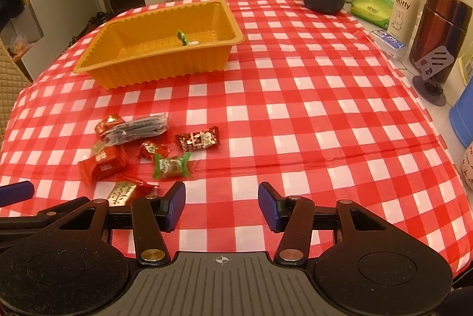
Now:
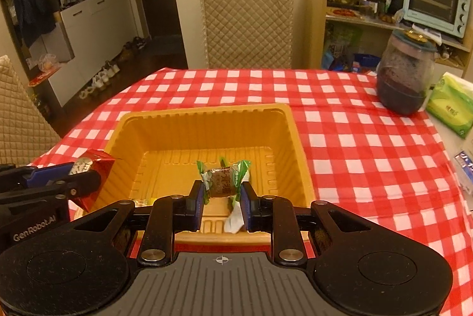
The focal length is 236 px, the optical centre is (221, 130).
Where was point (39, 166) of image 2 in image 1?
[34, 84]
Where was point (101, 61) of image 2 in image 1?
[68, 37]
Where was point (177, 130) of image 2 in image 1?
[146, 26]
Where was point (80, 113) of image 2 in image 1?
hidden
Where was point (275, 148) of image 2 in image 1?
[217, 28]
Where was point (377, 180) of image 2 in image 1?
[299, 41]
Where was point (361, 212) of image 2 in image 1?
[286, 55]
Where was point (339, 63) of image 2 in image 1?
hidden
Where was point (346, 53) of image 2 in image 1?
out of view
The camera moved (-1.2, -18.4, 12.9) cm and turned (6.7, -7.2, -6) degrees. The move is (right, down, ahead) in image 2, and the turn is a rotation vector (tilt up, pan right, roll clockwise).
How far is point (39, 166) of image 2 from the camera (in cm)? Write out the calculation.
Same point in image 1: (34, 84)
Lens distortion: too large to triangulate
Depth ≈ 39.4 cm
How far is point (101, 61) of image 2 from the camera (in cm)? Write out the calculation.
Same point in image 1: (68, 37)
Lens distortion: too large to triangulate
Depth ≈ 228.8 cm
